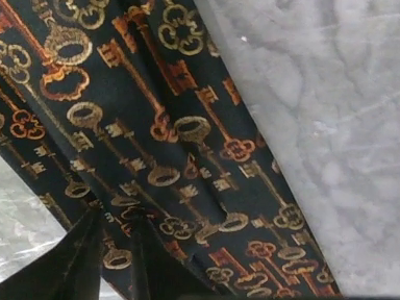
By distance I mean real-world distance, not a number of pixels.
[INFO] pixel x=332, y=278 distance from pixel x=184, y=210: 7.5 cm
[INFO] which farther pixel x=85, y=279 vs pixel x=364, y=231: pixel x=364, y=231
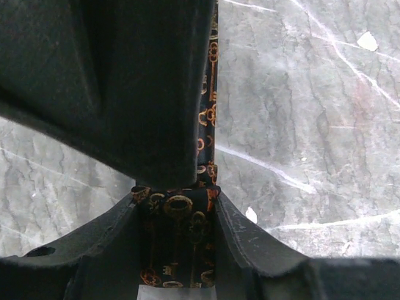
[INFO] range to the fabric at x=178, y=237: 12.5 cm
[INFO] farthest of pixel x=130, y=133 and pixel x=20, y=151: pixel x=20, y=151
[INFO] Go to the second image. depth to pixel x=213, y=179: 14.8 cm
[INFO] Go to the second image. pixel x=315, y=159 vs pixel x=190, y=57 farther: pixel x=315, y=159
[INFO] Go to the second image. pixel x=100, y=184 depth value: 15.6 cm
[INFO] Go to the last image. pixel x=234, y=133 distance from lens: 15.8 cm
